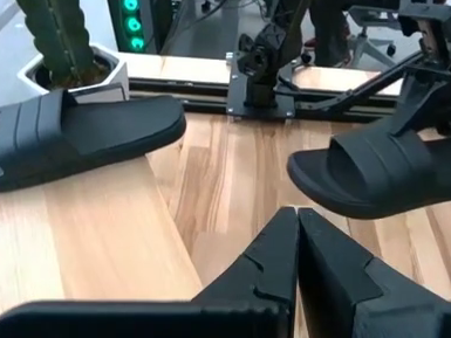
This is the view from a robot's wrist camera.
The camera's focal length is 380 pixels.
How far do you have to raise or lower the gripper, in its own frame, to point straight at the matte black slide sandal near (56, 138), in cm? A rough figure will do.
5 down
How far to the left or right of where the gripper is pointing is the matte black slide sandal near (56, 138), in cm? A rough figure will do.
21 to the left
